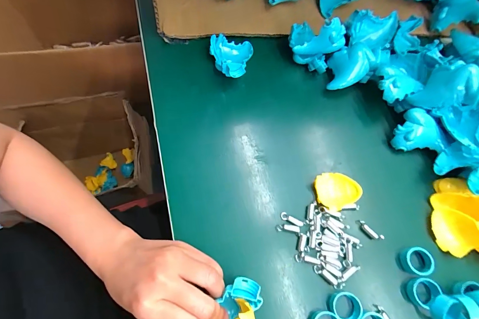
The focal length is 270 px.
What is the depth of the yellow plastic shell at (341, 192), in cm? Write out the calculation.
Edges: (314, 191), (362, 191)
Real span: about 5.1 cm
Span in pixels = 362 - 314 = 48 px
Distance from the camera = focal length * real span / span in pixels = 270 * 5.1 / 48 = 28.7 cm
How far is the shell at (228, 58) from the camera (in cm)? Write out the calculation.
Edges: (209, 52), (253, 52)
Real span: about 5.5 cm
Span in pixels = 253 - 209 = 44 px
Distance from the camera = focal length * real span / span in pixels = 270 * 5.5 / 44 = 33.8 cm
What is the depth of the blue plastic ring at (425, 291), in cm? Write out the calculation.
Edges: (403, 285), (428, 308)
Real span: about 3.2 cm
Span in pixels = sqrt((428 - 403)^2 + (308 - 285)^2) = 34 px
Distance from the camera = focal length * real span / span in pixels = 270 * 3.2 / 34 = 25.4 cm
